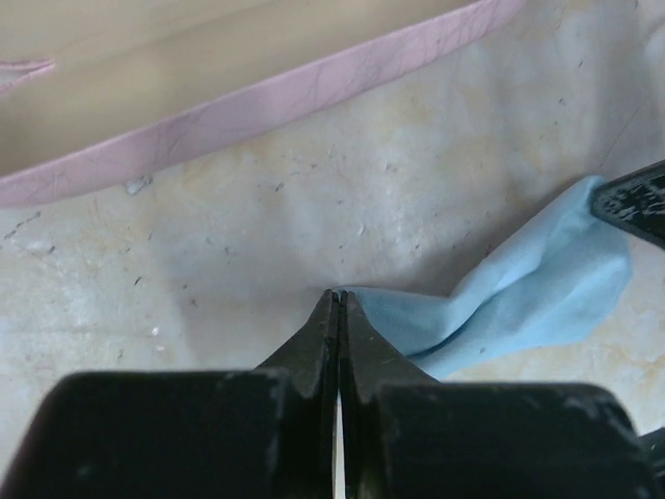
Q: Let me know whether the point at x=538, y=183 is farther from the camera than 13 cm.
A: yes
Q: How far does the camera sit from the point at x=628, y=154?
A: 16.9 cm
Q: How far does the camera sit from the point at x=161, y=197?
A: 13.8 cm
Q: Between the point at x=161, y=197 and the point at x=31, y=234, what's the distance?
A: 4.3 cm
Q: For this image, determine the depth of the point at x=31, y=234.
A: 13.2 cm
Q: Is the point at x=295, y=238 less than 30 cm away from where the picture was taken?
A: yes
